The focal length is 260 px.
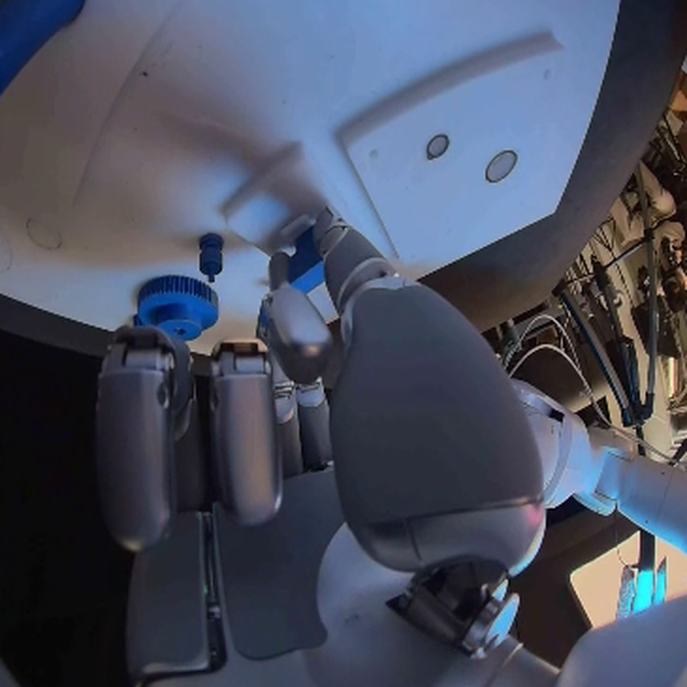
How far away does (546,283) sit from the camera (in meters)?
0.38

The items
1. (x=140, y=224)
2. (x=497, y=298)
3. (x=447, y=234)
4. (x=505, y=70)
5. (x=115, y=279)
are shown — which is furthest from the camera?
(x=497, y=298)

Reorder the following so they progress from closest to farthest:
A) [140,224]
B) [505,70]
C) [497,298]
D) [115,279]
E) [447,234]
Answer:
[505,70], [140,224], [115,279], [447,234], [497,298]

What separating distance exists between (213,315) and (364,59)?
16.0 cm

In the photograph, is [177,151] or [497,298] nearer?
[177,151]

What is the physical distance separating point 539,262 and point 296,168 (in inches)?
13.95

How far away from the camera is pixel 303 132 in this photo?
91 millimetres

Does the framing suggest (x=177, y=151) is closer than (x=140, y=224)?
Yes

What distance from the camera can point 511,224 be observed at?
0.18 meters

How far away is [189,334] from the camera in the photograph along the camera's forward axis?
16.7 cm

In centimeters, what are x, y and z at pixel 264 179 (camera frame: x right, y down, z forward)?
(-3.6, -5.8, 10.1)

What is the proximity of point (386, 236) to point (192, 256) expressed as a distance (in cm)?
12.7

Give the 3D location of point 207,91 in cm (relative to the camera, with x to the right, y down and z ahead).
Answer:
(-4.8, -7.1, 6.4)

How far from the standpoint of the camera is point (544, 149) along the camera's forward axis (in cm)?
10.8

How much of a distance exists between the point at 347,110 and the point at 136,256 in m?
0.13

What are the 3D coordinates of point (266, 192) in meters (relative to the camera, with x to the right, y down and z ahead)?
(-0.035, -0.055, 0.104)

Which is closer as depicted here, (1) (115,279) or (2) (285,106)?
(2) (285,106)

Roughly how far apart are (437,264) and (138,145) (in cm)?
22.0

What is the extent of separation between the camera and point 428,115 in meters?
0.09

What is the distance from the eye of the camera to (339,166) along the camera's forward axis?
11.1 centimetres

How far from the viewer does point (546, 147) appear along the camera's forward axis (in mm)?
107

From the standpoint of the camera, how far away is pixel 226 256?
0.14m

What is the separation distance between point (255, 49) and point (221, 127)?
1.13 inches
